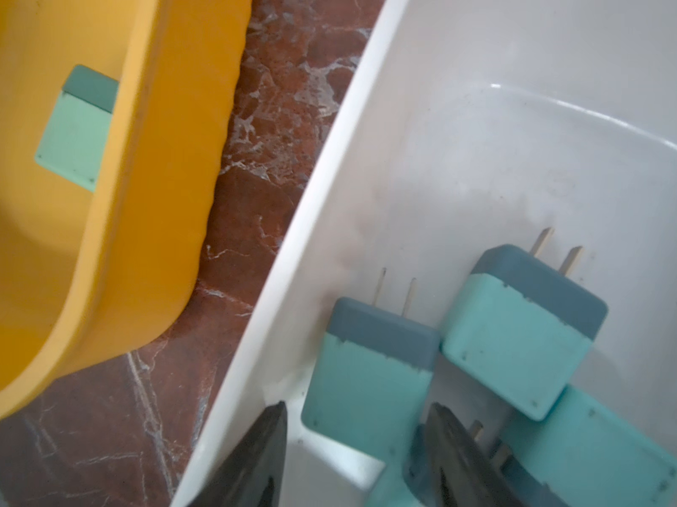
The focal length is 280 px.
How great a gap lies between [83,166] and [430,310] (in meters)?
0.16

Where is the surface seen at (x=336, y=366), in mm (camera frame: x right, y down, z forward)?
(-1, 38, 103)

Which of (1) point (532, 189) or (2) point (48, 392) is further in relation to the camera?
(2) point (48, 392)

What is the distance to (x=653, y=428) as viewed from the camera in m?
0.11

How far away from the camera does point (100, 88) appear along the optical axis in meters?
0.13

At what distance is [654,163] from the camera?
0.375 ft

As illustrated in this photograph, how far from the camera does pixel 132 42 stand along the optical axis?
8.5cm

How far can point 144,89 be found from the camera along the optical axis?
87mm

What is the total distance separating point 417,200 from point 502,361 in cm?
7.0

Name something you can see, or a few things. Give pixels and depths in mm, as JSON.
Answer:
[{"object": "white bin", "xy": [484, 154], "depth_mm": 127}, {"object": "light blue plug", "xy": [366, 373], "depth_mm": 101}]

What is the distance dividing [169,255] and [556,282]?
0.464 feet

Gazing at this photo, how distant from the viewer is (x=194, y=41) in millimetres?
106

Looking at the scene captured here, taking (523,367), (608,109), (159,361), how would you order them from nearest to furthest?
(523,367) → (608,109) → (159,361)

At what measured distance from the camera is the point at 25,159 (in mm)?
167

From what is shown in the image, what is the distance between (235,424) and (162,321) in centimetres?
7.3

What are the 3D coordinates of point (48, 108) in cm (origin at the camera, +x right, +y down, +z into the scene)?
(-16.0, -7.5, 16.8)

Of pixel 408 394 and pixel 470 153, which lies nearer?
pixel 408 394

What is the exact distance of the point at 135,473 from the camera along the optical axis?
0.14 m
